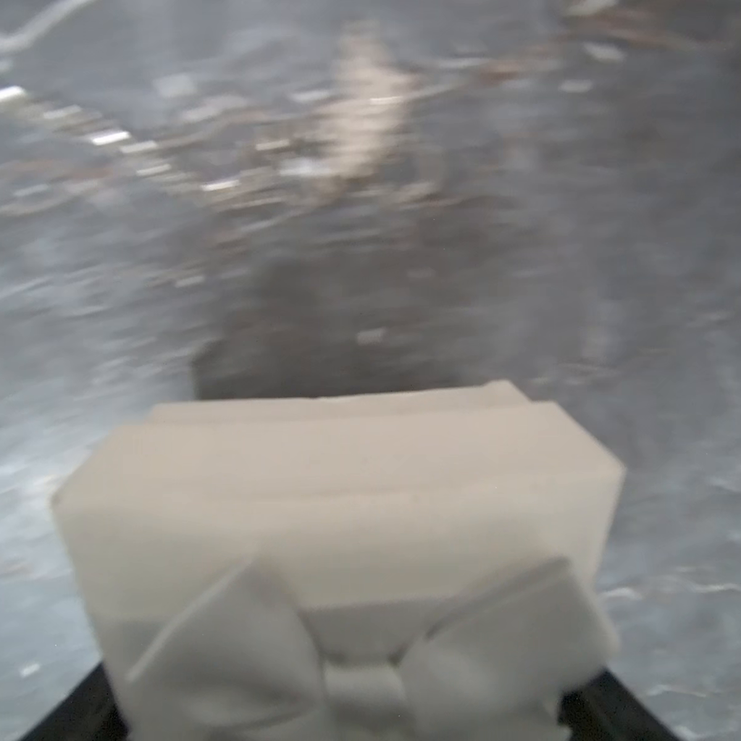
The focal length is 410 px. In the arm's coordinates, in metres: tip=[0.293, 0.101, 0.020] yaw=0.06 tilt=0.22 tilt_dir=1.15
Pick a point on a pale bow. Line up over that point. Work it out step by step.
Pale bow: at (522, 639)
Where the gripper would land: (372, 565)
Error right in the image ~ 0.015 m
Error up in the image ~ 0.023 m, after correcting for the viewing angle (in raw pixels, the point is below the landing spot)
Image right, in the arm's axes = (cos(yaw), sin(yaw)) = (cos(0.06), sin(0.06)) = (0.998, 0.060)
Image up, in the arm's axes = (-sin(yaw), cos(yaw)) = (-0.060, 0.998)
Move = error right * image right + error up * image up = 0.015 * (0.998, 0.060) + 0.023 * (-0.060, 0.998) = (0.014, 0.024) m
Goal = tip + move = (0.293, 0.101) + (0.014, 0.024) = (0.307, 0.125) m
Length of the move = sqrt(0.014**2 + 0.024**2) = 0.028 m
Lined up to begin with (within 0.02 m)? 0.028 >= 0.02, so no
